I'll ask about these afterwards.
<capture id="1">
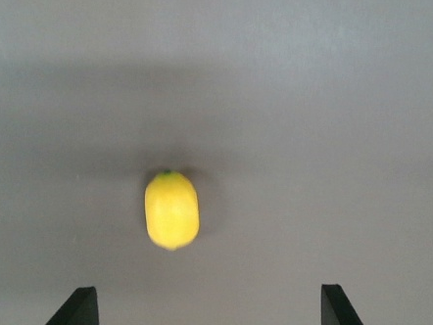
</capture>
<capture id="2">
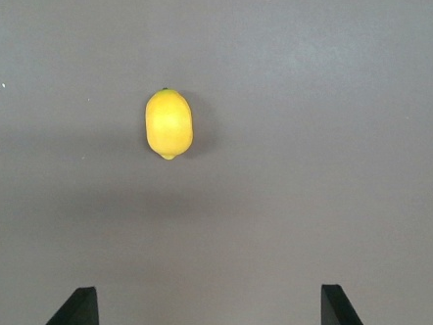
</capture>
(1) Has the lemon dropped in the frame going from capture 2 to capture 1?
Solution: yes
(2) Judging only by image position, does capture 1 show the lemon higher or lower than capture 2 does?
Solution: lower
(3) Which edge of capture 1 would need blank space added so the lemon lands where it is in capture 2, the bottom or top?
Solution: bottom
